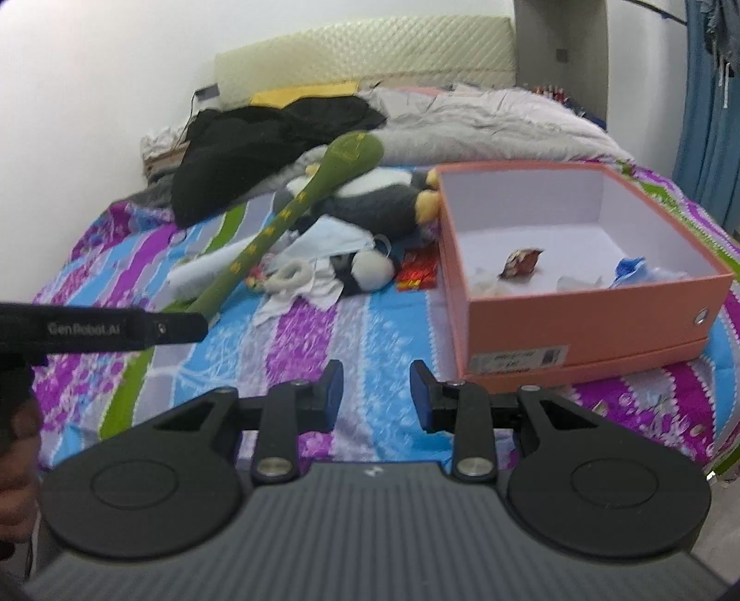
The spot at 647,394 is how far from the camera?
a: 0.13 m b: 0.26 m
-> b
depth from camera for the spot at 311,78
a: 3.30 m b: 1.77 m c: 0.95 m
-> b
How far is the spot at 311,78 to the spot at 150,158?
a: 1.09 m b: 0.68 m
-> a
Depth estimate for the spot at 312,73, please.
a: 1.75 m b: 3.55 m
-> a
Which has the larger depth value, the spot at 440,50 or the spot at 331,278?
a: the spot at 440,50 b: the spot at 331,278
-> a
